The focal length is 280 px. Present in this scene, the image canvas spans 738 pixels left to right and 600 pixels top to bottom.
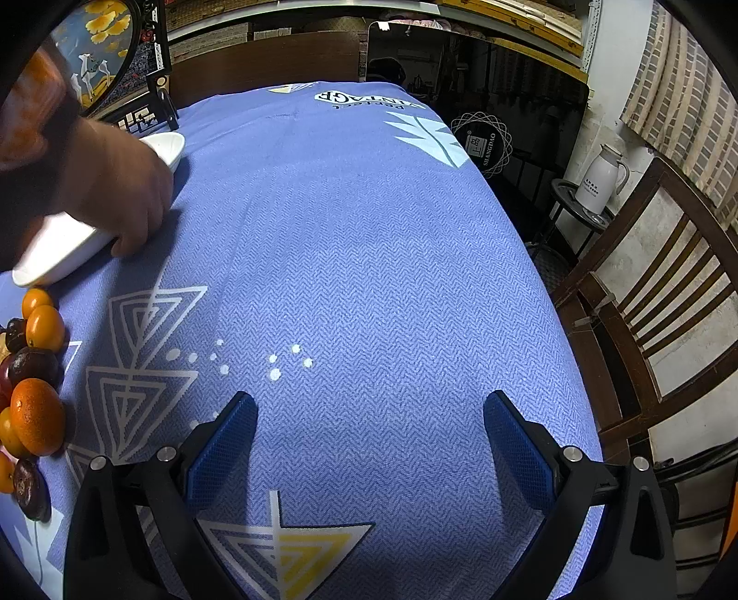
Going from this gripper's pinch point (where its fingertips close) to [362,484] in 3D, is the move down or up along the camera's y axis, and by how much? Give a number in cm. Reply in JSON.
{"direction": "down", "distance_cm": 2.8}

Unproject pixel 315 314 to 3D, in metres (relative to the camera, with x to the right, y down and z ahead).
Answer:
(-0.026, 0.000, 0.136)

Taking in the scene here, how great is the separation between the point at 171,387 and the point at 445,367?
0.425ft

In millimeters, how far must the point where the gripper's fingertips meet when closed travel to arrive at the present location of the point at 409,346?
28

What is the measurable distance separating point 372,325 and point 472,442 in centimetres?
6.9

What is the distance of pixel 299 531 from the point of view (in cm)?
8.1

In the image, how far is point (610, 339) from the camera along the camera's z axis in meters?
0.429

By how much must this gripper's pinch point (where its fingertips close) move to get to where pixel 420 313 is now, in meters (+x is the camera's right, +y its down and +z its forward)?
(0.023, -0.037, 0.007)

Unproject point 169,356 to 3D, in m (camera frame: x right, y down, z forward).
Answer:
(-0.103, 0.021, 0.118)

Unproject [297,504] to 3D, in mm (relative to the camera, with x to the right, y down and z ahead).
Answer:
(-28, 72, 88)

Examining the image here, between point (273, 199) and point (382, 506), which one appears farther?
point (273, 199)

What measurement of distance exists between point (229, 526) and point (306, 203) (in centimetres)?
19.1

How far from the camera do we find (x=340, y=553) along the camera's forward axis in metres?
0.077

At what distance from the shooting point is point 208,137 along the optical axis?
27.9cm

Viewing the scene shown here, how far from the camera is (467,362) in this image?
0.122 m

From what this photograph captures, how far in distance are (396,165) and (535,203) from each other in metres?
1.327

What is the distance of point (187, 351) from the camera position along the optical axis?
121 mm

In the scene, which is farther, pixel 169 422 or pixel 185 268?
pixel 185 268

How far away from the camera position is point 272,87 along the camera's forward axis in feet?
1.460

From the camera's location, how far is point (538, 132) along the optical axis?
3.160 feet

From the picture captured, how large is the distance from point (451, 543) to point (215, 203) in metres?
0.255

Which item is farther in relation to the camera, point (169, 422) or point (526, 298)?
point (526, 298)

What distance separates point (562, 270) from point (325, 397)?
147.1 cm

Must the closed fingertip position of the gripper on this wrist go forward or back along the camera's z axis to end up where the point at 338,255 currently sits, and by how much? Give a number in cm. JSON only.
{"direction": "forward", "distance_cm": 2.7}

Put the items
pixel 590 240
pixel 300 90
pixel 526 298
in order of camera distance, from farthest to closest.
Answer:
1. pixel 590 240
2. pixel 300 90
3. pixel 526 298

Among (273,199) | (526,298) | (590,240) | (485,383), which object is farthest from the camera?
(590,240)

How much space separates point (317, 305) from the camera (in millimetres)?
138
